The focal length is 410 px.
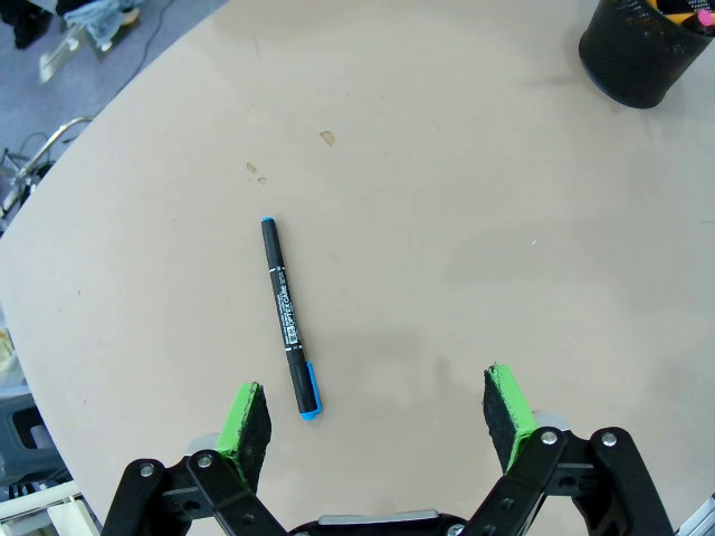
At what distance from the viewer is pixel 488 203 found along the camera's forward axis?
0.800ft

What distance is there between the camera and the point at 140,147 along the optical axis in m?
0.294

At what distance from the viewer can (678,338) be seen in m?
0.211

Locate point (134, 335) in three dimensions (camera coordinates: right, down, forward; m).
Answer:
(-0.171, 0.047, 0.278)

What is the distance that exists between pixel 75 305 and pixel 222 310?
0.155 meters

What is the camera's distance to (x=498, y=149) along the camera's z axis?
0.806ft

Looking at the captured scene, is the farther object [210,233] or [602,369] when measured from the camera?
[210,233]

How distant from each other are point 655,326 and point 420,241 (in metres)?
0.171

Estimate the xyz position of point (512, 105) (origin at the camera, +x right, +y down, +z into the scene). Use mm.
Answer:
(106, -115, 247)

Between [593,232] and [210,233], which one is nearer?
[593,232]

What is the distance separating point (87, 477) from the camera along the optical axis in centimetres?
27.6

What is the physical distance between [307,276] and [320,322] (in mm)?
30

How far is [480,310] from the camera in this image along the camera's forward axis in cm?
23.8

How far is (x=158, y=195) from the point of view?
0.935ft

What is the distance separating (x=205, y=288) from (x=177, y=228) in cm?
5.2

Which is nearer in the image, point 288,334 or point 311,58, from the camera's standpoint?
point 288,334

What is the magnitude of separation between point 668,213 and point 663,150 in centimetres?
4.9

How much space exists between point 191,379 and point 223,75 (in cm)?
23.6

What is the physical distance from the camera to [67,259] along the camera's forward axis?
0.298 m

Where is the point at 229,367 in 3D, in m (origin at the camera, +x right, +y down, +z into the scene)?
(-0.087, 0.064, 0.262)

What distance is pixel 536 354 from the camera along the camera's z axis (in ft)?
0.753
